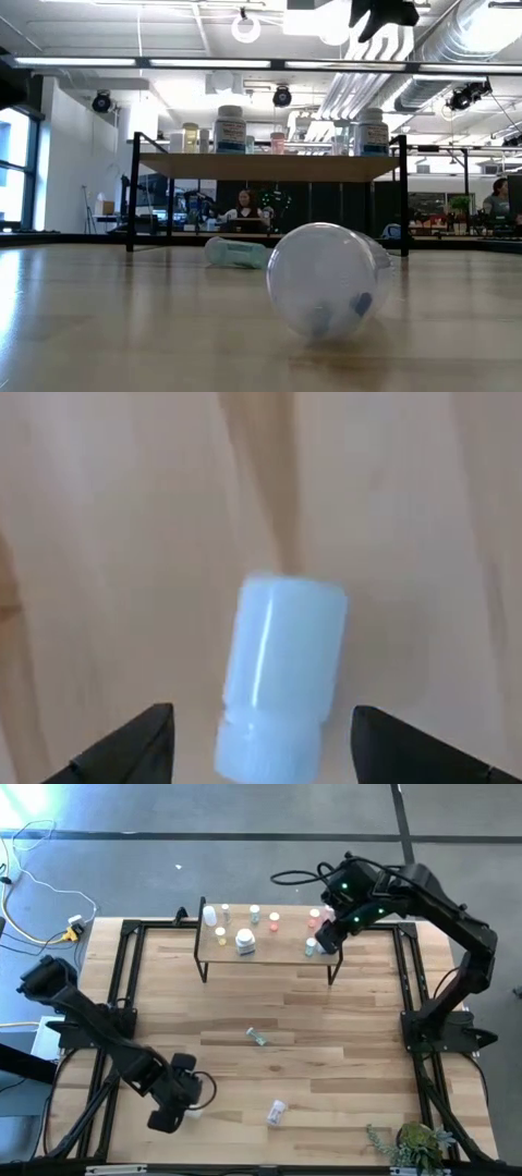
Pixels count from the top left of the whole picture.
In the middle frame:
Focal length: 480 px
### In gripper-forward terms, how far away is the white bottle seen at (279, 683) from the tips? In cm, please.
1.7 centimeters

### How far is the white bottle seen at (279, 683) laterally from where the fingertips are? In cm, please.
Right 0.3 centimeters

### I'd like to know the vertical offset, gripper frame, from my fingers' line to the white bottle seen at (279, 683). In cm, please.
Up 0.4 centimeters

